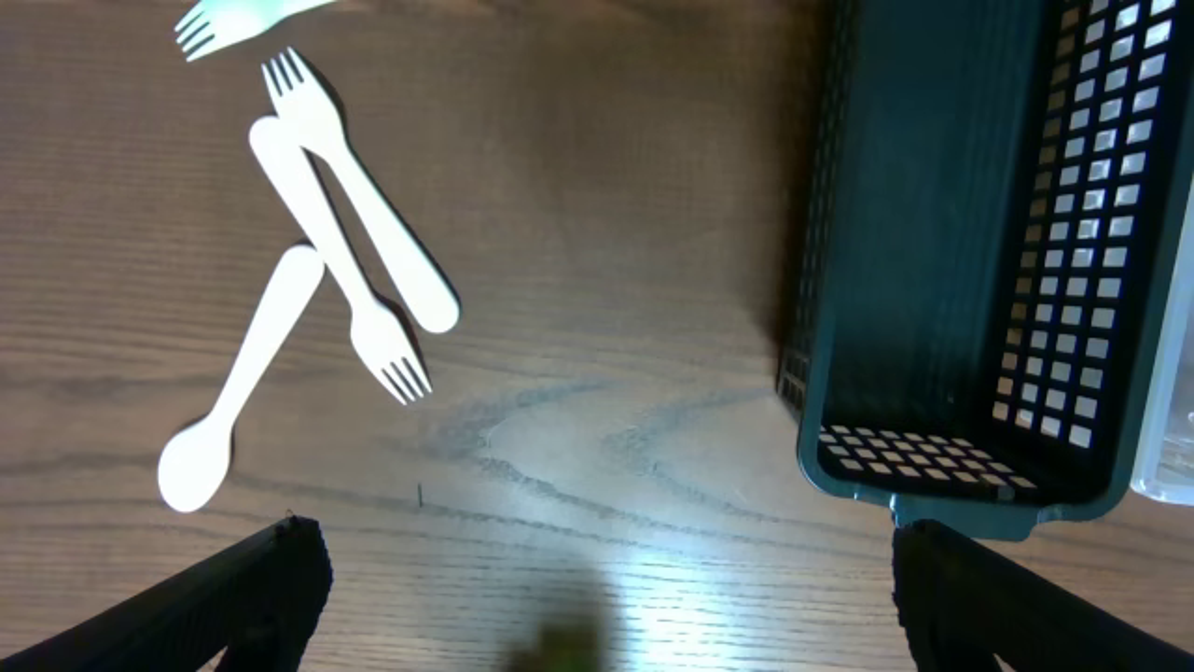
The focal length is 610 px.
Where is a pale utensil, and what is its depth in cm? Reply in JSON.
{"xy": [305, 105], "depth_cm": 30.2}
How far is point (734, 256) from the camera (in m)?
0.309
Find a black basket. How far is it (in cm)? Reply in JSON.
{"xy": [1004, 142], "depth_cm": 30.0}
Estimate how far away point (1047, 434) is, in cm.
26.3
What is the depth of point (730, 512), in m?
0.323
